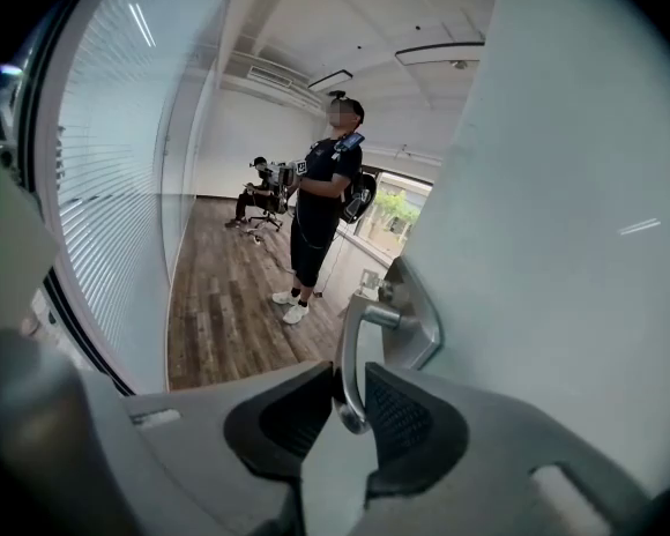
Q: What is the Euclidean distance between the standing person at (322, 198) and the spot at pixel (253, 329)? (Unit: metres)
A: 1.07
Q: The standing person at (322, 198) or the spot at pixel (253, 329): which one is farther away from the camera?
A: spot at pixel (253, 329)
Q: At what distance from the camera does the spot at pixel (223, 187) appear? (Unit: metres)
A: 3.54
Q: Depth reading at the spot at pixel (416, 144)? (Unit: metres)
A: 2.53
Q: What depth would a depth sensor at the camera report for the spot at pixel (299, 357)? (Unit: metres)
A: 1.17
Q: For the spot at pixel (245, 195) and the spot at pixel (293, 287), how much farther from the camera is the first? (Unit: metres)
A: 1.09
Q: How far from the camera would you say the spot at pixel (387, 206) is? (Unit: metres)
A: 3.66
